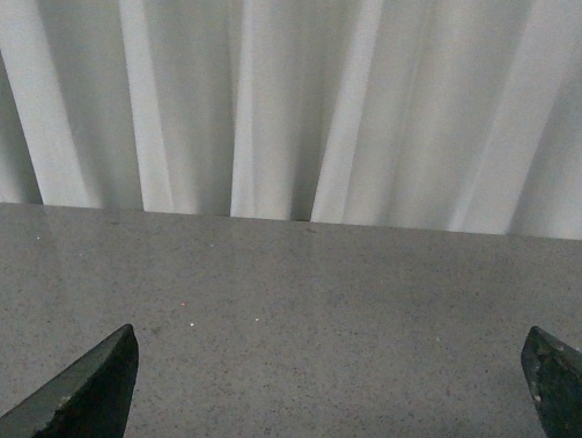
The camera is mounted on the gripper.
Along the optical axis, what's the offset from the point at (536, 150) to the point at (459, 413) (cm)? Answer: Approximately -22.7 cm.
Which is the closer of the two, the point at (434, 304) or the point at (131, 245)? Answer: The point at (434, 304).
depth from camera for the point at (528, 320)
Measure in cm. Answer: Approximately 50.9 cm.
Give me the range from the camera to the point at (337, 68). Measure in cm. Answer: Approximately 58.4 cm.
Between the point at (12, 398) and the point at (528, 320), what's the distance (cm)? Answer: Approximately 52.4 cm.
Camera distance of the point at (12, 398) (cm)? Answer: Approximately 38.8 cm.
